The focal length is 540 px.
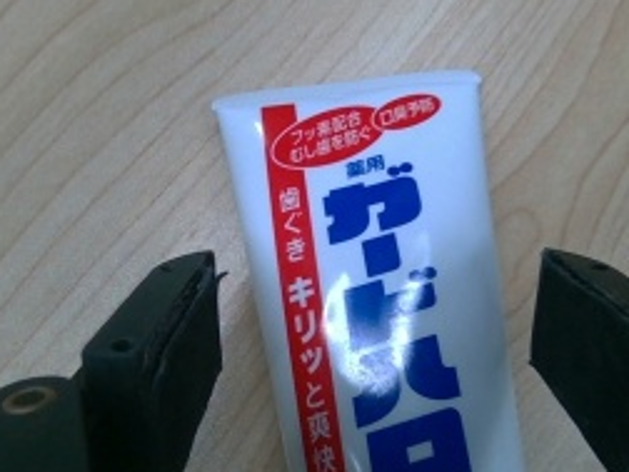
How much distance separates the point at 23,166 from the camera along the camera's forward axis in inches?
5.08

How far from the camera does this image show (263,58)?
0.432 feet

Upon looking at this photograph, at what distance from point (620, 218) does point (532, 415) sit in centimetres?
5.0

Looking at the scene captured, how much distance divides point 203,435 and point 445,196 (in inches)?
2.95

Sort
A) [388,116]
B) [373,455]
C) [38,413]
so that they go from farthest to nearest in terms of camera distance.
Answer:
1. [388,116]
2. [373,455]
3. [38,413]

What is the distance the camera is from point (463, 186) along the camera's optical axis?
112 millimetres

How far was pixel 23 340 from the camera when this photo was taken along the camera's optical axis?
12.4 cm

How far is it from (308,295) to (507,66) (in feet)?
0.251

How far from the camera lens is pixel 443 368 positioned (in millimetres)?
97

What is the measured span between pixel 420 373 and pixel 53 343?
0.084 metres

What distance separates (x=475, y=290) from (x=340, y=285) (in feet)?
0.086

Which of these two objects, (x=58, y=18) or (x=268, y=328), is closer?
(x=268, y=328)

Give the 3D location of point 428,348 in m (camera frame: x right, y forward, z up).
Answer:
(0.021, 0.098, -0.021)

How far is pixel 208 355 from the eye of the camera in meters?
0.089

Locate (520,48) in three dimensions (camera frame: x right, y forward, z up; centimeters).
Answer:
(5.0, 13.1, 4.5)

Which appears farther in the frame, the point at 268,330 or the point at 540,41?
the point at 540,41

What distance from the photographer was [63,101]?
0.429 feet

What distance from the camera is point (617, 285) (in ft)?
0.260

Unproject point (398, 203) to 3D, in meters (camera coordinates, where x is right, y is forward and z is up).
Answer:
(0.017, 0.109, 0.006)

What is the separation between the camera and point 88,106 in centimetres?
13.1

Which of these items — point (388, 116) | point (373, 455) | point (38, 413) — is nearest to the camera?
point (38, 413)

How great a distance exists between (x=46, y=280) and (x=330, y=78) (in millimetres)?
82

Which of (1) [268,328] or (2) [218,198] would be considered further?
(2) [218,198]
